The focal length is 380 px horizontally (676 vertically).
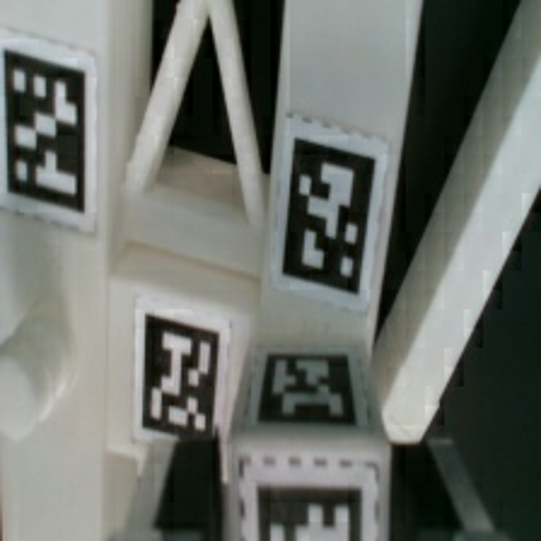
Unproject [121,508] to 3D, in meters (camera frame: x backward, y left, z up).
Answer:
(-0.118, 0.047, -0.042)

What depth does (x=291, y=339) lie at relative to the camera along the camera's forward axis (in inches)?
4.10

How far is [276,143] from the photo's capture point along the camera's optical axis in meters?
0.096

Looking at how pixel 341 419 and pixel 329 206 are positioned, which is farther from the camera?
pixel 329 206

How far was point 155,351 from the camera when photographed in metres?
0.107

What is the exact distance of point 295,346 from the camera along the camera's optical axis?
103 mm

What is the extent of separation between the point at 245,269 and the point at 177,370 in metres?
0.025

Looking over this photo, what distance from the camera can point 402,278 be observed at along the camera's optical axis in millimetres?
203

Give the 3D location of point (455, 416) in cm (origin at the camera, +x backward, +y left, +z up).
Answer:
(-21.7, -10.3, -4.8)

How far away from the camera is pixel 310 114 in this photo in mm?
93

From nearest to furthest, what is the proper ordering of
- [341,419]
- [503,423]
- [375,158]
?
[341,419] → [375,158] → [503,423]

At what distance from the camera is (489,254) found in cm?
16.9

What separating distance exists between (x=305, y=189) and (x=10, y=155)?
0.077 m

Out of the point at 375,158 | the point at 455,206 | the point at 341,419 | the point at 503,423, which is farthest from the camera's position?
the point at 503,423

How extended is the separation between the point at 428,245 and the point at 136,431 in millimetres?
145

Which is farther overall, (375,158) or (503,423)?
(503,423)

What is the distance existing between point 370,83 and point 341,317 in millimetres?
34

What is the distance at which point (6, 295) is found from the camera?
107mm

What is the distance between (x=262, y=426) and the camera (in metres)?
0.069

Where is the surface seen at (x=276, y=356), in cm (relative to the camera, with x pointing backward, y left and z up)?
(-9.2, -0.1, -1.2)

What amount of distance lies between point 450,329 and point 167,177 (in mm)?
132

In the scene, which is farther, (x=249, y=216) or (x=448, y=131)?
(x=448, y=131)

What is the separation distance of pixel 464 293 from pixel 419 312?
0.066ft
